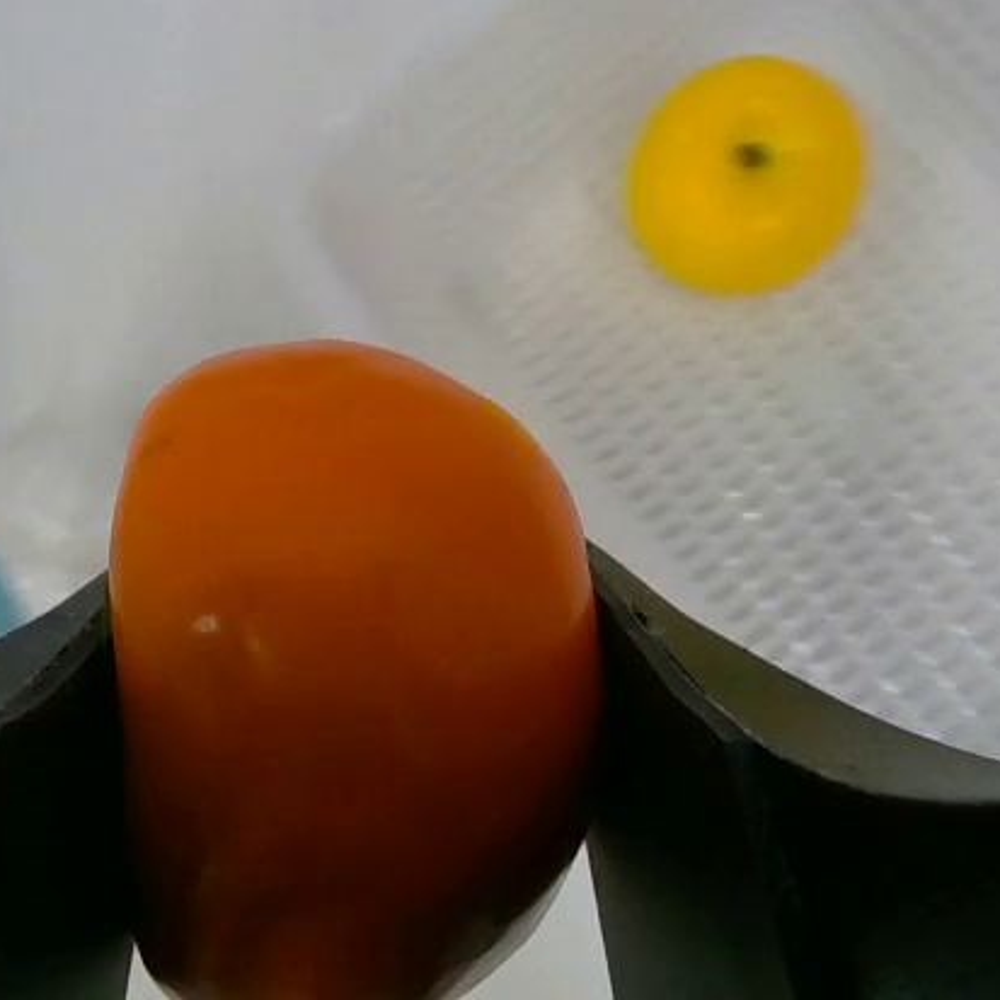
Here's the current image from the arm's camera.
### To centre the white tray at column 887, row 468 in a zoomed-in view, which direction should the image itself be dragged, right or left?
left

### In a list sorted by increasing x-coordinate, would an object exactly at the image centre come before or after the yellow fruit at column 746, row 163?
before

